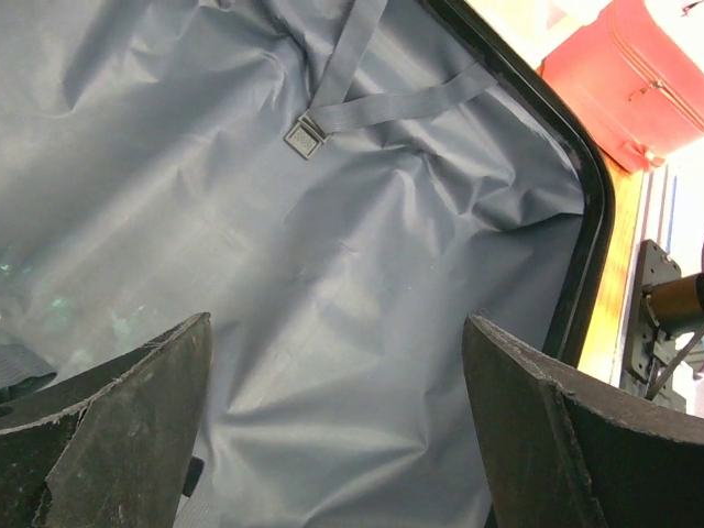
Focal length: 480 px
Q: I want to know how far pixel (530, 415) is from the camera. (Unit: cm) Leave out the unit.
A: 9.6
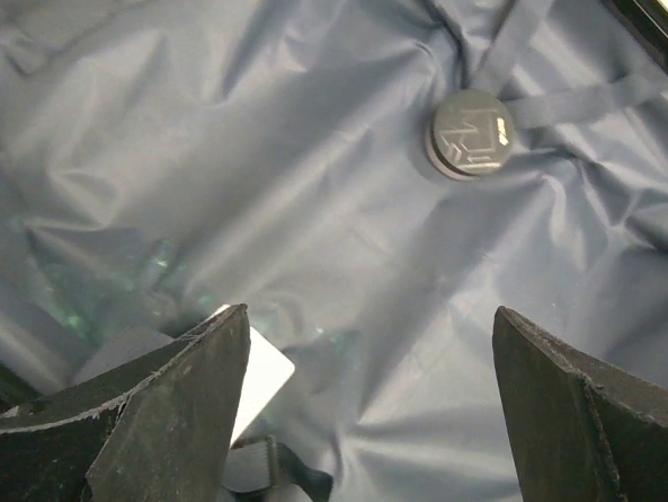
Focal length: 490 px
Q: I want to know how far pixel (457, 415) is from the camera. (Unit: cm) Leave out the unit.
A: 29.8
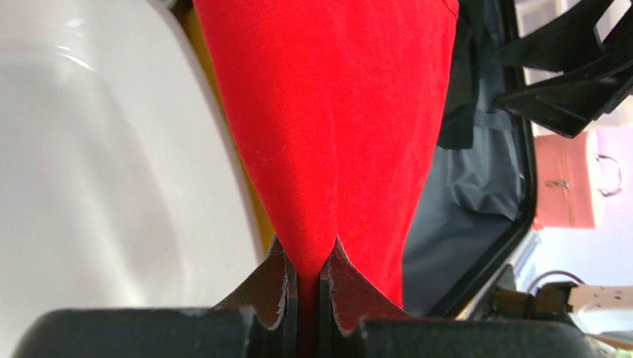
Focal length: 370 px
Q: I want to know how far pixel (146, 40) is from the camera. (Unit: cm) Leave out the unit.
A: 23.5
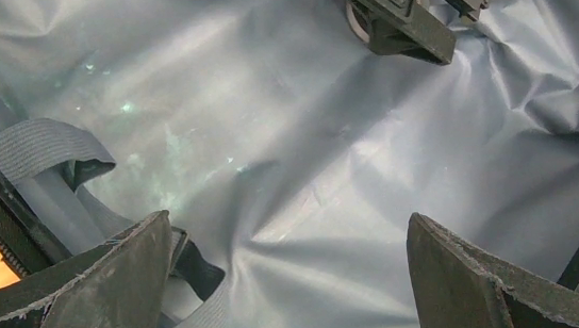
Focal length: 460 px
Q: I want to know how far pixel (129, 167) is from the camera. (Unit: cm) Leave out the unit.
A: 29.3
